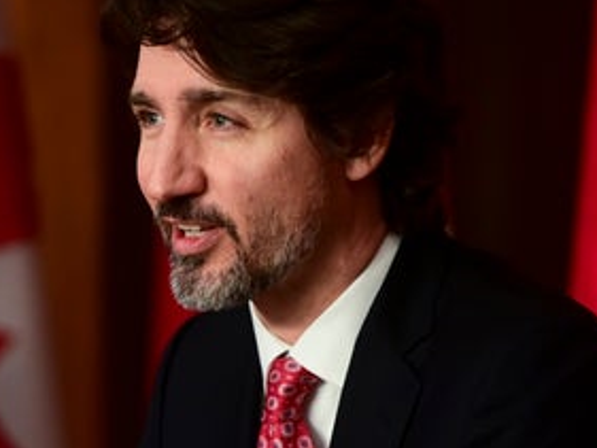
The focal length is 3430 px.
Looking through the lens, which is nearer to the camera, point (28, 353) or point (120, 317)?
point (28, 353)

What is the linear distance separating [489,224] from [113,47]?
11.3 feet

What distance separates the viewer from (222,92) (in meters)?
3.30

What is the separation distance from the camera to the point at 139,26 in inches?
134

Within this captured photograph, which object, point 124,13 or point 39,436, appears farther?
point 39,436

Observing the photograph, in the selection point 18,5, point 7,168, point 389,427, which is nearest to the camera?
point 389,427

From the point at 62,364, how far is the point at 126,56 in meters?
3.68

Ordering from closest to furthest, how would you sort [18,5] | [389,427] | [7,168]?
1. [389,427]
2. [7,168]
3. [18,5]

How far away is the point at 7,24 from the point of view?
597cm

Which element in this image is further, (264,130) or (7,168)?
(7,168)

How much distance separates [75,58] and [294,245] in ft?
13.1

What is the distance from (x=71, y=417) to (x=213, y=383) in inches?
147

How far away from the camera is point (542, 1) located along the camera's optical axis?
6.93 m

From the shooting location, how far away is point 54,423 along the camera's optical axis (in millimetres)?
5924

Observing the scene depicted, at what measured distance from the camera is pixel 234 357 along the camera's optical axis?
3.69 meters

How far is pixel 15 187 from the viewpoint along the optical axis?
232 inches

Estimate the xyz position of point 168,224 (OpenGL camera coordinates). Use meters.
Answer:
(-0.13, 0.00, -3.34)

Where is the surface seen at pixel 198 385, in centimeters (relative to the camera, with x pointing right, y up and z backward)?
(-11, -17, -372)

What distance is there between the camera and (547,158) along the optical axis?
22.9 feet

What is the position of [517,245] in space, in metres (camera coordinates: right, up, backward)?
(0.45, -0.04, -7.08)

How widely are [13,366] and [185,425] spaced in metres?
2.21

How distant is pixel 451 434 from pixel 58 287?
167 inches

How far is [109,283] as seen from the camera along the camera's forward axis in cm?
734
